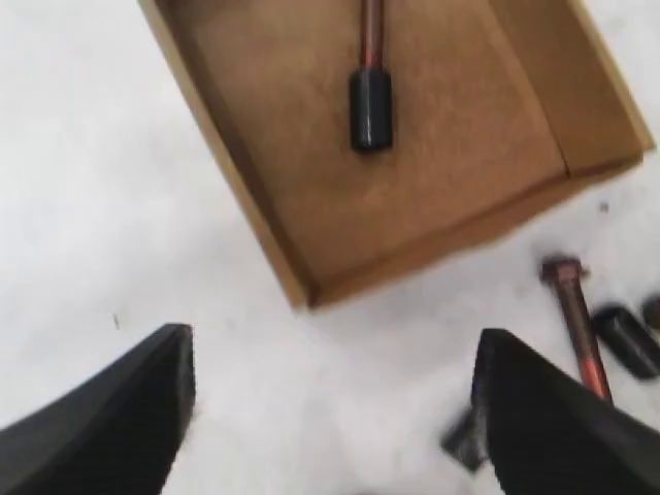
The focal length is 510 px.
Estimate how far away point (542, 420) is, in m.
0.088
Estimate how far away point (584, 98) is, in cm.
21.4
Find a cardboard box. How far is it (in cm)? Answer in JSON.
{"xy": [517, 113], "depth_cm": 23.2}
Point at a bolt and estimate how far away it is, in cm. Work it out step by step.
Position in the image: (562, 272)
Endpoints: (556, 256), (611, 394)
Span in pixels = √((611 − 556)² + (394 − 256)²) = 149 px
Real span ≈ 6.3 cm
Distance = focal length × real span / span in pixels = 510 × 6.3 / 149 = 21.6 cm
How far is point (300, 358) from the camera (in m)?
0.210
